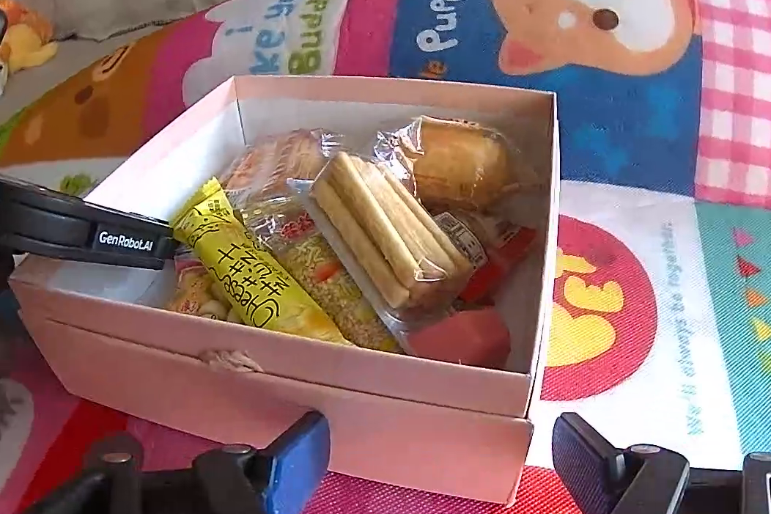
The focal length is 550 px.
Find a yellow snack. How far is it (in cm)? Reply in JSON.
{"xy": [267, 298], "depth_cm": 20.5}
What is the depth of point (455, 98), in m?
0.280
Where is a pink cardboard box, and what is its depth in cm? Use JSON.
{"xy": [418, 424], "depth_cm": 15.5}
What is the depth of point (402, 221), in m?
0.209
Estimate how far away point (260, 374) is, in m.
0.156
